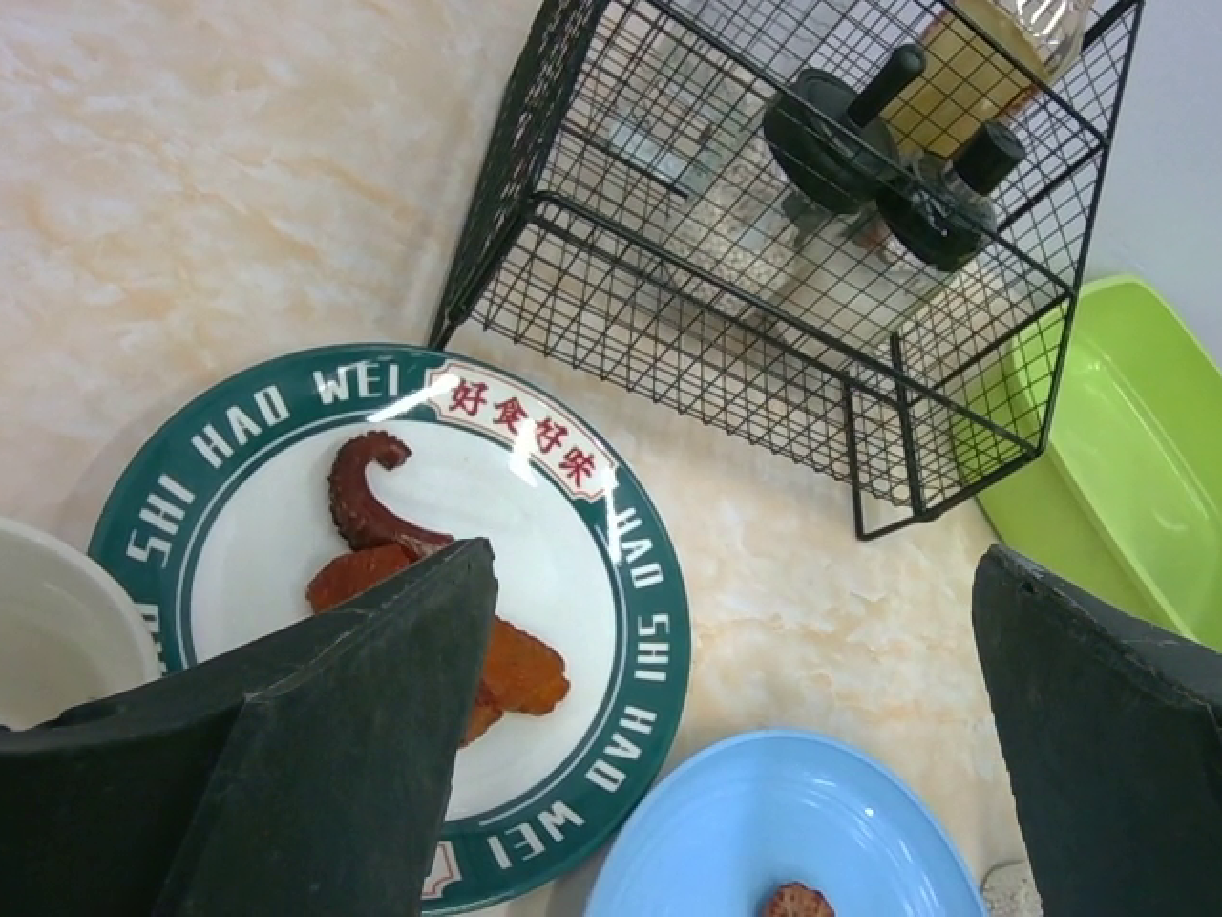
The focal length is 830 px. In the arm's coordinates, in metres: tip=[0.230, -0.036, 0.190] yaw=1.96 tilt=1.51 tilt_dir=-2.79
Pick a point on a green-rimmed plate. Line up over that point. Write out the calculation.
Green-rimmed plate: pixel (214, 543)
Where the gripper would land: (414, 784)
Gap right in the image ≈ -0.081 m
Gap up in the image ≈ 0.059 m
Image right, in the arm's axes = (cos(yaw), sin(yaw)) = (cos(1.96), sin(1.96)) = (-0.379, 0.925)
Image up, in the arm's axes = (-sin(yaw), cos(yaw)) = (-0.925, -0.379)
Move = gap right * image right + gap up * image up = -0.081 * (-0.379, 0.925) + 0.059 * (-0.925, -0.379) = (-0.024, -0.097) m
New position = tip + move = (0.230, -0.036) + (-0.024, -0.097) = (0.206, -0.133) m
Length of the move = sqrt((-0.024)^2 + (-0.097)^2) = 0.100 m
Lined up to begin with (within 0.02 m)? 0.100 >= 0.02, so no
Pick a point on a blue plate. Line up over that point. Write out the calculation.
Blue plate: pixel (776, 810)
Where the gripper would land: (414, 784)
Gap right in the image ≈ 0.141 m
Gap up in the image ≈ 0.009 m (as if seen from straight overhead; perspective puts the point's pixel below the landing spot)
Image right, in the arm's axes = (cos(yaw), sin(yaw)) = (cos(1.96), sin(1.96)) = (-0.379, 0.925)
Image up, in the arm's axes = (-sin(yaw), cos(yaw)) = (-0.925, -0.379)
Move = gap right * image right + gap up * image up = 0.141 * (-0.379, 0.925) + 0.009 * (-0.925, -0.379) = (-0.062, 0.127) m
New position = tip + move = (0.230, -0.036) + (-0.062, 0.127) = (0.168, 0.091) m
Length of the move = sqrt((-0.062)^2 + 0.127^2) = 0.141 m
Lined up to begin with (within 0.02 m)? 0.141 >= 0.02, so no
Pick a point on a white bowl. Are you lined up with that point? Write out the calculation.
White bowl: pixel (23, 629)
Where the gripper would land: (414, 784)
Gap right in the image ≈ -0.110 m
Gap up in the image ≈ 0.008 m
Image right, in the arm's axes = (cos(yaw), sin(yaw)) = (cos(1.96), sin(1.96)) = (-0.379, 0.925)
Image up, in the arm's axes = (-sin(yaw), cos(yaw)) = (-0.925, -0.379)
Move = gap right * image right + gap up * image up = -0.110 * (-0.379, 0.925) + 0.008 * (-0.925, -0.379) = (0.034, -0.105) m
New position = tip + move = (0.230, -0.036) + (0.034, -0.105) = (0.264, -0.141) m
Length of the move = sqrt(0.034^2 + (-0.105)^2) = 0.110 m
Lined up (within 0.02 m)? 0.110 >= 0.02, so no
